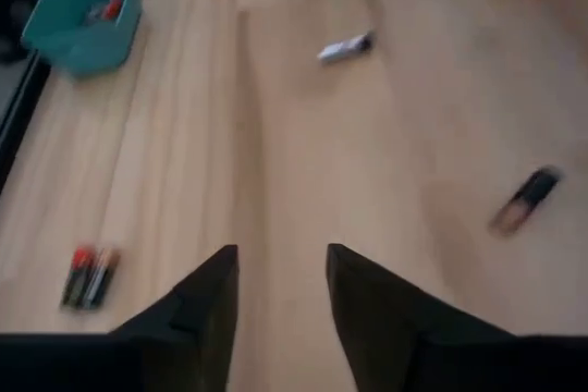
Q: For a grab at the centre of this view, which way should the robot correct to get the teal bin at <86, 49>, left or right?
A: left
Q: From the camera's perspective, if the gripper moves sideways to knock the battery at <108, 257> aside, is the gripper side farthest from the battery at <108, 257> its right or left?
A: right
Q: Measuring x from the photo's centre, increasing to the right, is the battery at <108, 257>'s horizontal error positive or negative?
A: negative
